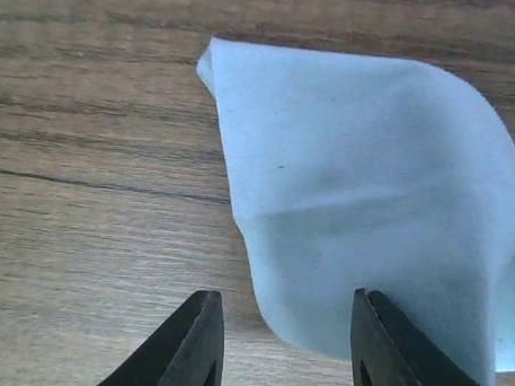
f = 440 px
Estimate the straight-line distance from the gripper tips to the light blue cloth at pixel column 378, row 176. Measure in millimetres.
38 millimeters

